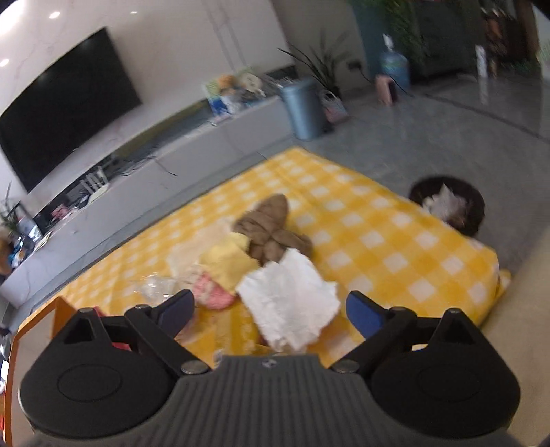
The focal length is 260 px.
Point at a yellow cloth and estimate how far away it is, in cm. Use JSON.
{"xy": [226, 261], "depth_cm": 36.1}
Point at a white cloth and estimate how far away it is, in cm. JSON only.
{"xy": [287, 297], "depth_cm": 27.4}
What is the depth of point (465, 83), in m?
1.799
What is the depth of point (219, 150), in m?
1.662
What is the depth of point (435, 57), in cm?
178.8
